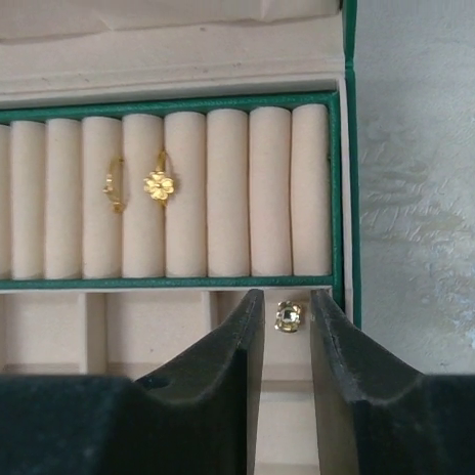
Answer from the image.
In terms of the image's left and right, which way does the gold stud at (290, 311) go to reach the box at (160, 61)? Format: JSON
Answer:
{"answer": "left"}
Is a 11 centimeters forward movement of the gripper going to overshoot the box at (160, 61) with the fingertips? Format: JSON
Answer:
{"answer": true}
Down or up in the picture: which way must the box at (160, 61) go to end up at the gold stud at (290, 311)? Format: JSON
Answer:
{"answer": "down"}
